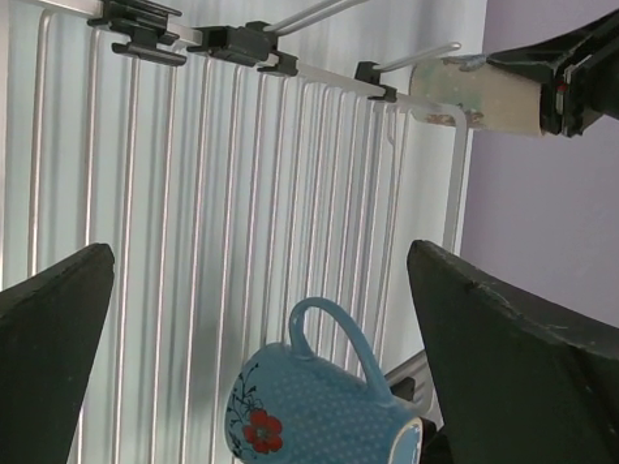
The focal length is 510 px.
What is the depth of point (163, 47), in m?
0.243
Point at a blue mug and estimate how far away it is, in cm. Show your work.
Pixel: (331, 434)
Endpoints: (247, 362), (419, 448)
Apparent size = √((419 - 247)² + (448 - 362)²) = 192 px
Real size ≈ 11.6 cm
Depth = focal length · real size / apparent size = 510 · 11.6 / 192 = 30.8 cm
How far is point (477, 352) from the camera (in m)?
0.101
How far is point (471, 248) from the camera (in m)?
0.841
